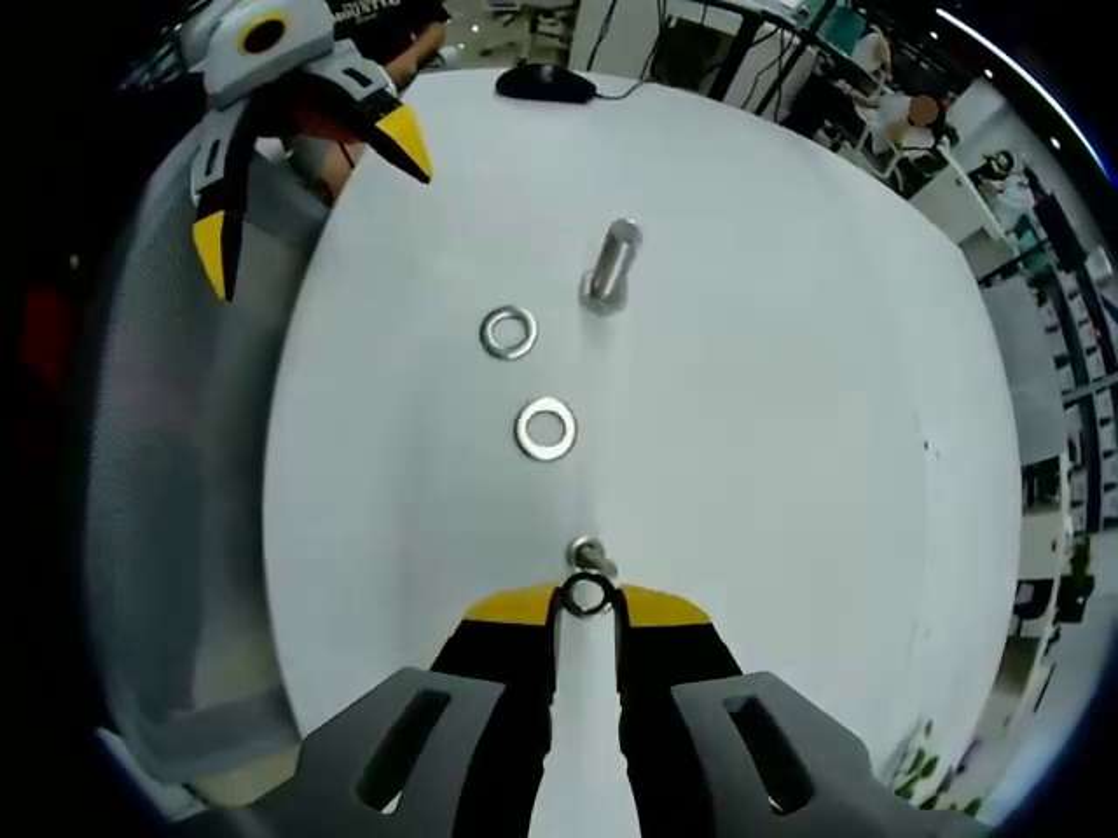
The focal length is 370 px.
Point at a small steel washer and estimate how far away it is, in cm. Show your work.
Position in the image: (510, 313)
Opposite edges: (481, 332), (537, 332)
Span in pixels = 537 - 481 = 56 px
Real span ≈ 3.5 cm
Depth = focal length * real span / span in pixels = 370 * 3.5 / 56 = 23.1 cm
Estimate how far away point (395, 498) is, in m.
0.19
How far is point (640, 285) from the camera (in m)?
0.24
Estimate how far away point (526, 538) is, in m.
0.20
